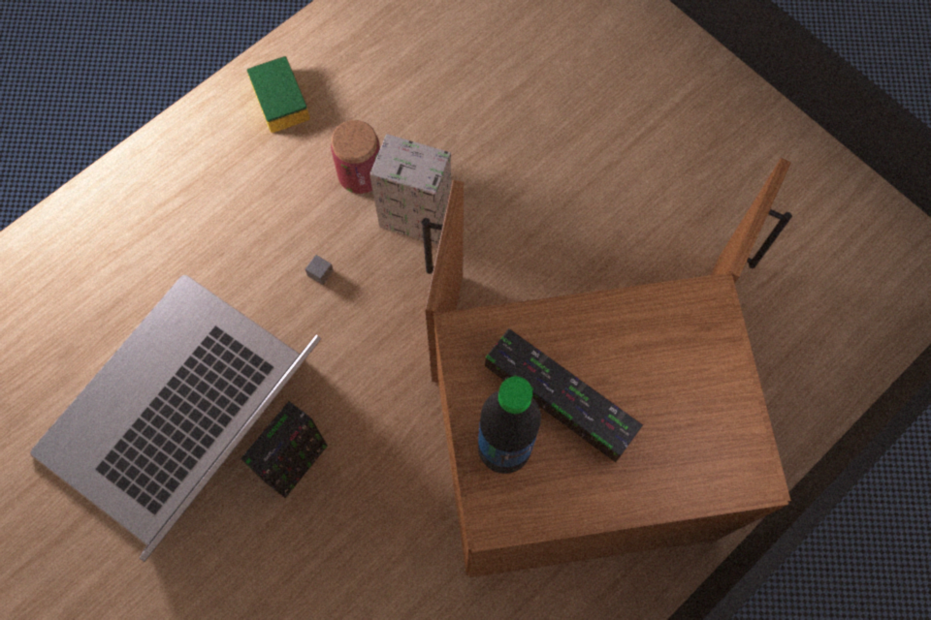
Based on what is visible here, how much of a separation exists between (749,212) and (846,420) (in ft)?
1.17

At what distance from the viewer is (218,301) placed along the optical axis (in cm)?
148.9

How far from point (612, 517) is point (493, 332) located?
249mm

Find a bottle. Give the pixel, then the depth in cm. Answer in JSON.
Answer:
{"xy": [508, 426], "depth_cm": 94.3}

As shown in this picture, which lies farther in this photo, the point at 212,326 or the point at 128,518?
the point at 212,326

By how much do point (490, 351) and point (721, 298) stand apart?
281 millimetres

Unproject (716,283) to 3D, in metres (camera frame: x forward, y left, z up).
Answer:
(1.180, -0.298, 0.032)

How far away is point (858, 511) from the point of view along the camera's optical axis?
223.7 centimetres

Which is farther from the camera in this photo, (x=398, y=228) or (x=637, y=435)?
(x=398, y=228)

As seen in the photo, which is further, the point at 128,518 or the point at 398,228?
the point at 398,228

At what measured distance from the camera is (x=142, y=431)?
1420 mm

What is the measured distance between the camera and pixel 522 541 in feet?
3.53

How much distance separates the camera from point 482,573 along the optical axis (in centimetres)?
133.8

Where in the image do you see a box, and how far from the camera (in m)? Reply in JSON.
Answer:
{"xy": [410, 186], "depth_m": 1.375}

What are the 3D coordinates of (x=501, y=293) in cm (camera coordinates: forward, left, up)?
(150.9, -5.5, 2.6)

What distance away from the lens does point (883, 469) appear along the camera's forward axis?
7.449ft

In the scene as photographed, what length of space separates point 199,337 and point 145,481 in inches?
8.71

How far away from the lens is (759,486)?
43.19 inches

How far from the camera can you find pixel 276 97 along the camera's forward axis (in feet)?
5.17
